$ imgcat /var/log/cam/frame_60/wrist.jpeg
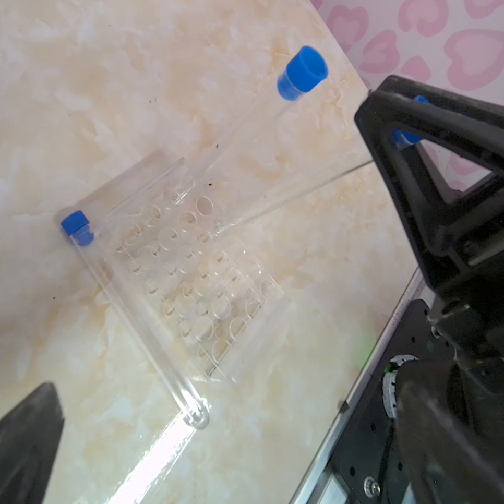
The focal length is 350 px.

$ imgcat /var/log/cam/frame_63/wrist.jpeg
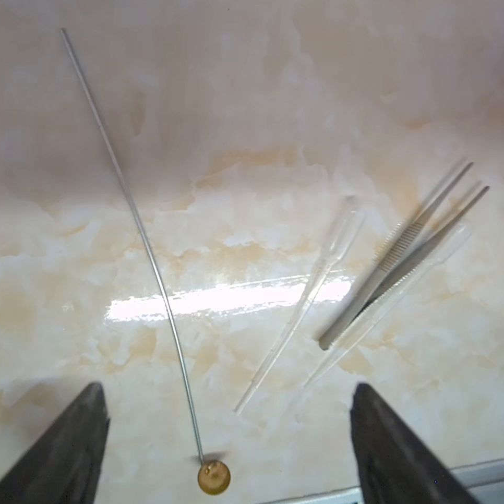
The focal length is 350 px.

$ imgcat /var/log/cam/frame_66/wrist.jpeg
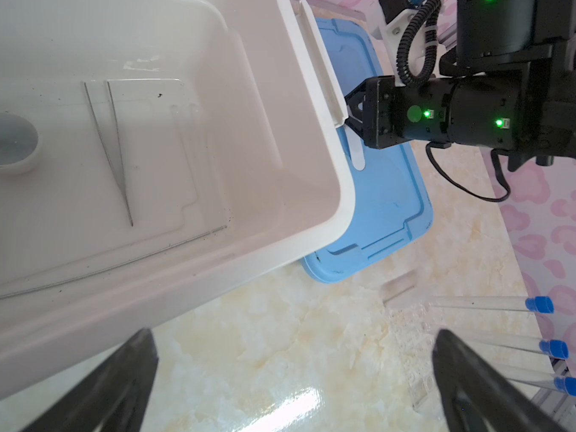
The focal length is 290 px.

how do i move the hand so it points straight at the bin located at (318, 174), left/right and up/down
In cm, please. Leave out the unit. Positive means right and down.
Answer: (2.0, -0.2)
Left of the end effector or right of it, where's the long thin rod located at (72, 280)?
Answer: left
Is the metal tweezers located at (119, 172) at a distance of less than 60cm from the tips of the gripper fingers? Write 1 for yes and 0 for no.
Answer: 1
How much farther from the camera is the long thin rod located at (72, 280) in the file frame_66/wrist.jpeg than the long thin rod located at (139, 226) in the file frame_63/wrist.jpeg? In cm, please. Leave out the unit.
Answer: 5.2
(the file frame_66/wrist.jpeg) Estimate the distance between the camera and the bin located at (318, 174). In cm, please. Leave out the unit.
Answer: 20.0
